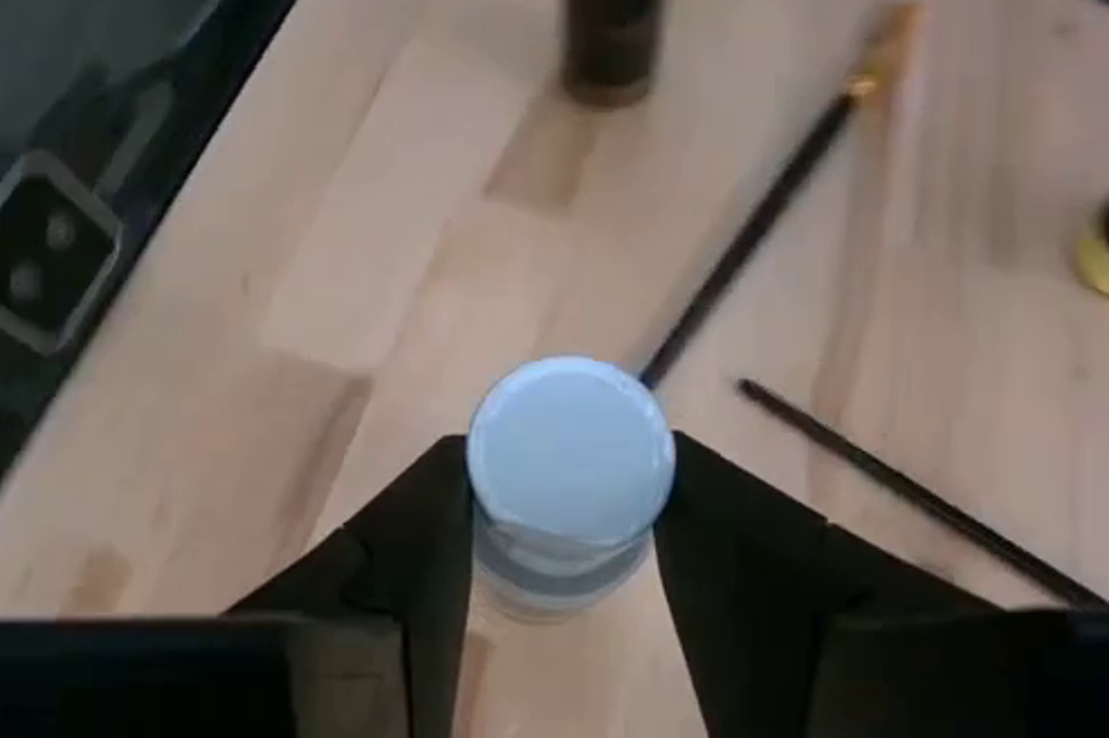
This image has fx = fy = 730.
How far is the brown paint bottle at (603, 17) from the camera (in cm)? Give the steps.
Actual span: about 2.9 cm
Edges: (567, 17), (661, 19)
Span in the image = sqrt((661 - 567)^2 + (19 - 17)^2) = 94 px
Depth = focal length * actual span / span in the image = 730 * 2.9 / 94 = 22.5 cm
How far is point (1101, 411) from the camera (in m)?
0.197
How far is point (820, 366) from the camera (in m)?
0.208
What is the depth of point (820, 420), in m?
0.201
